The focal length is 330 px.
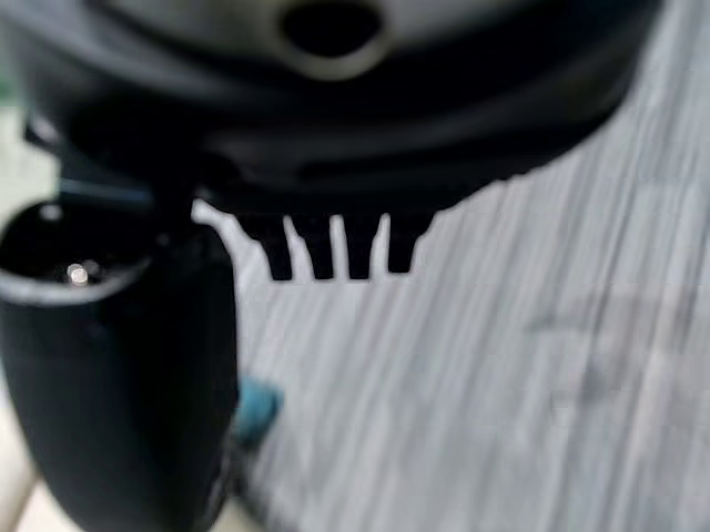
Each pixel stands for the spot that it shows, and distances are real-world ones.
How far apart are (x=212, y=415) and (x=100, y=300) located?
4.0 centimetres

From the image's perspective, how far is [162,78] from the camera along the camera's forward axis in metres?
0.046

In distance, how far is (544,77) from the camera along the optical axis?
49 millimetres

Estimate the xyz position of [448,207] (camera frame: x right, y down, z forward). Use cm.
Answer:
(2.3, -1.7, 8.3)

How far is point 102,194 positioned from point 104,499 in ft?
0.211

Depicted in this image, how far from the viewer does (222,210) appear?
0.074 metres

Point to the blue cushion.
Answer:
[257,410]

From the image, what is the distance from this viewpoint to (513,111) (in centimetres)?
5.3

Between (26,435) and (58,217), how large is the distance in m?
0.044

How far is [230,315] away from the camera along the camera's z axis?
0.269 ft

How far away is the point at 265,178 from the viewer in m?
0.064

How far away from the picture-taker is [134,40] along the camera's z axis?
43mm

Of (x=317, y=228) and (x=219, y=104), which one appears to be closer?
(x=219, y=104)

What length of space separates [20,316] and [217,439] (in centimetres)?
5.2

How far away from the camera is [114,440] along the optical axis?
0.220 ft

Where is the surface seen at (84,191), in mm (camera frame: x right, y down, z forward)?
(-48, -16, 60)
